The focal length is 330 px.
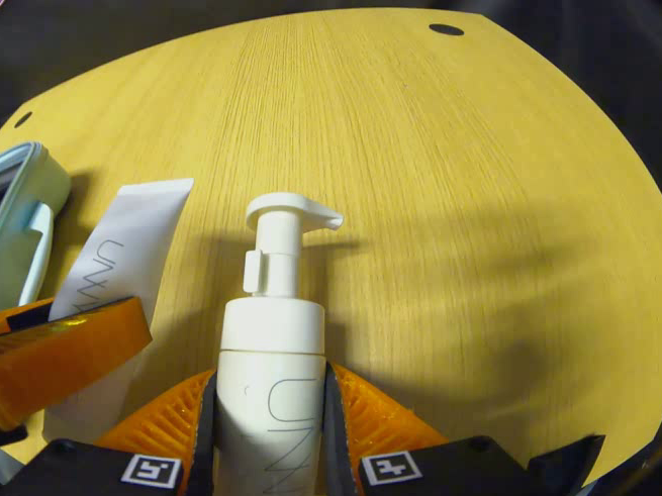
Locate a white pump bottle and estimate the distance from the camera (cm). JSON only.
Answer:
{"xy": [271, 376], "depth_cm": 10.9}

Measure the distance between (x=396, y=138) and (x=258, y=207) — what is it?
0.557ft

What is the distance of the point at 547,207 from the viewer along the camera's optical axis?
21.7 centimetres

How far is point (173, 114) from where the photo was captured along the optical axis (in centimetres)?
31.8

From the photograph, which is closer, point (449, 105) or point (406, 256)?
point (406, 256)

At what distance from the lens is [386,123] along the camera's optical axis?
0.272 meters

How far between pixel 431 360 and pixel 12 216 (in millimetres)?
349

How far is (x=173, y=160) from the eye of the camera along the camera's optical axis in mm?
276

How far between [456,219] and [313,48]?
1.087 feet

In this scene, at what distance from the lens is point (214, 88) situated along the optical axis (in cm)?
33.6

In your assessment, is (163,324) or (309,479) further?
(163,324)

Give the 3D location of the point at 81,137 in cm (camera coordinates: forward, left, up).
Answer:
(33.1, 34.0, 17.9)

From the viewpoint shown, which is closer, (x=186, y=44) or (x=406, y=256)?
(x=406, y=256)

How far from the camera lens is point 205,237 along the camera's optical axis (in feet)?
0.748

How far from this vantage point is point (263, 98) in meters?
0.311

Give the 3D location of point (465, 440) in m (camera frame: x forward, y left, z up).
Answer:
(0.071, -0.042, -0.061)

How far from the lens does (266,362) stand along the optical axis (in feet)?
0.367

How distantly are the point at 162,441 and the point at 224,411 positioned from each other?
0.035 meters
